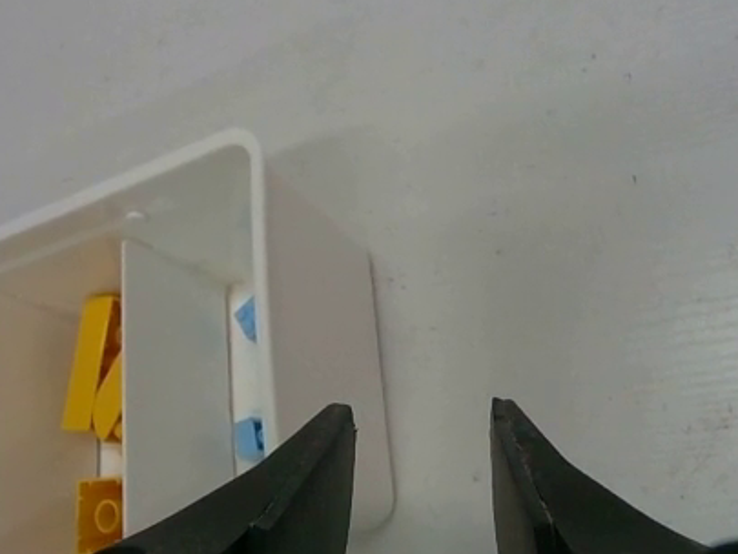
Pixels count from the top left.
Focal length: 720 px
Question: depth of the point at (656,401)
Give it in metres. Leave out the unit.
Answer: 0.24

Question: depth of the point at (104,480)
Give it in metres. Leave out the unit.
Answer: 0.30

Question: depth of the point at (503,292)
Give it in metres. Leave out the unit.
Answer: 0.29

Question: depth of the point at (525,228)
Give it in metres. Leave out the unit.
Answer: 0.29

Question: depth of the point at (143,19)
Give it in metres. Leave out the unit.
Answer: 0.46

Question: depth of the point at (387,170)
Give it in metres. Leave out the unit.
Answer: 0.33

